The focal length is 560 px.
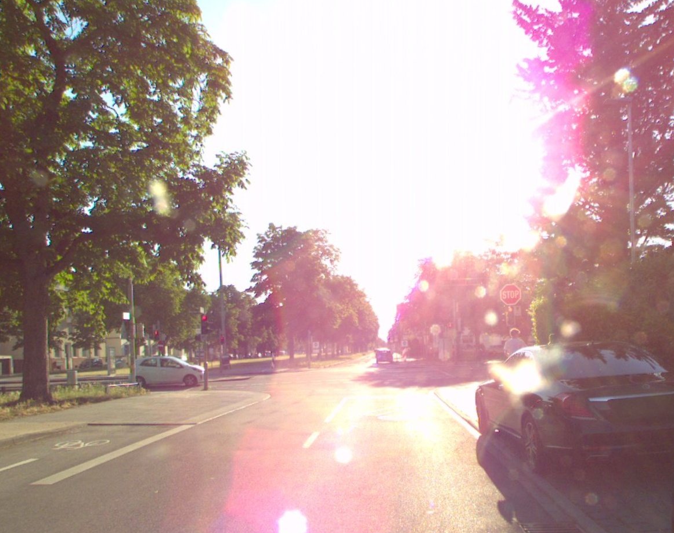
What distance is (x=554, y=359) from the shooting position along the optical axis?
21.3ft

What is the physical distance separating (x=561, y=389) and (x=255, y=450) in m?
4.46

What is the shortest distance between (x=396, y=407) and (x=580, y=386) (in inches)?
353

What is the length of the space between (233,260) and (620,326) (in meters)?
10.8

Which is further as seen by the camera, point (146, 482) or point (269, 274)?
point (269, 274)

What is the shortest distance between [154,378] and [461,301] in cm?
2703

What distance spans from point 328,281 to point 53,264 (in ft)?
162

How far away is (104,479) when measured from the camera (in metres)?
6.36

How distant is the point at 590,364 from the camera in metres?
5.93

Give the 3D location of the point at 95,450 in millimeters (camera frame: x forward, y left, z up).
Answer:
(8367, 3551, -2704)

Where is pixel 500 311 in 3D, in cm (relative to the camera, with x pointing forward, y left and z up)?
(4716, -1412, -380)

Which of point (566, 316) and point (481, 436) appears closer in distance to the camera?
point (481, 436)

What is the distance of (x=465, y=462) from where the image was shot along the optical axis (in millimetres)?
6877

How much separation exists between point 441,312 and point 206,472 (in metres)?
45.7

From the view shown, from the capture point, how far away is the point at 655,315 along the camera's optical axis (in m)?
11.8

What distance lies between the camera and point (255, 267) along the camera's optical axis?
184ft

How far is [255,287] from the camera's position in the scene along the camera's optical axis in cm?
5370

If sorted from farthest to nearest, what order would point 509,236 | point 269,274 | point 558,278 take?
point 269,274
point 558,278
point 509,236

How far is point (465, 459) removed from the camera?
23.2 feet

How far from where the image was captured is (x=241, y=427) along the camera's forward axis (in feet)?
34.3

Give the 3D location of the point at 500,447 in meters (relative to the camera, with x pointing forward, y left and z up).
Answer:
(7.95, -2.46, -2.65)

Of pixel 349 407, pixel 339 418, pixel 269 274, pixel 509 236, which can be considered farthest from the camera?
pixel 269 274

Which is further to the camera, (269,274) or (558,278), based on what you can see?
(269,274)
